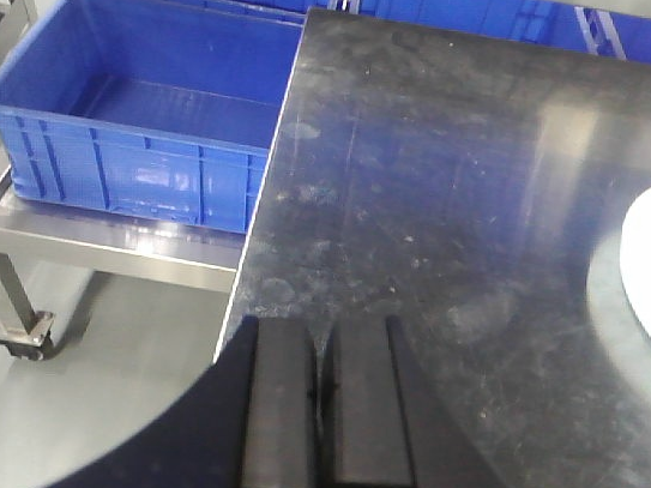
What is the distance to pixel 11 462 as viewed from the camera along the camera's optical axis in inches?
39.11

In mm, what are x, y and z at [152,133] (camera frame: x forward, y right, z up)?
(722, -213, 136)

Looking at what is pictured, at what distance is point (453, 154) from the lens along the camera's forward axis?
408mm

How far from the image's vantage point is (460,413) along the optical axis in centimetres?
28.3

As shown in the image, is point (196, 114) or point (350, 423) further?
point (196, 114)

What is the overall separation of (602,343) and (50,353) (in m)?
1.068

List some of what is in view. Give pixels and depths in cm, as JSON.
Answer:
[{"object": "blue crate", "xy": [134, 110], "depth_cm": 99.6}]

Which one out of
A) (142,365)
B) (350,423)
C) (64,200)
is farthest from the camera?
(142,365)

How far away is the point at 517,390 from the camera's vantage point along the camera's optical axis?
0.295 metres

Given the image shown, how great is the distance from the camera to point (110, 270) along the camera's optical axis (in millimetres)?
829

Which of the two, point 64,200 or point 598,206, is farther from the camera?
point 64,200

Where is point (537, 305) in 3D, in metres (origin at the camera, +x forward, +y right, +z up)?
(0.332, 0.115, -0.033)

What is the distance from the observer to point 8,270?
91.7 cm

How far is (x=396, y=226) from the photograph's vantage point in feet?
1.169

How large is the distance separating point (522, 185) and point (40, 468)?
3.105 feet

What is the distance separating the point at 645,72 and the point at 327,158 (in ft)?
1.004

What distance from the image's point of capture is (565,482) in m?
0.268

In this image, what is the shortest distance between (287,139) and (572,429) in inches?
9.29
